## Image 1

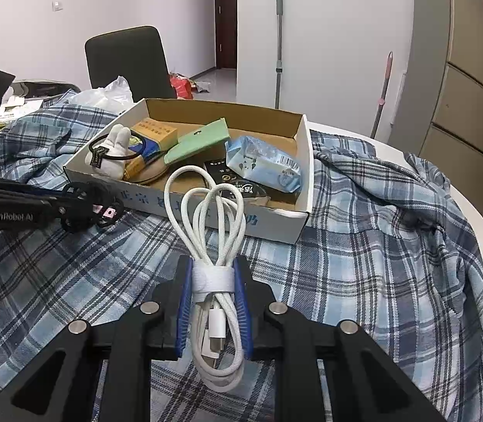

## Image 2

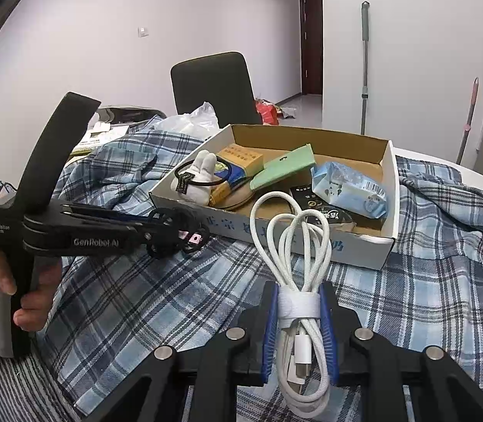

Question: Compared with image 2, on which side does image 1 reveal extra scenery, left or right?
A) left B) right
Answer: B

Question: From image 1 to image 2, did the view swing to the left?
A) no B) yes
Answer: B

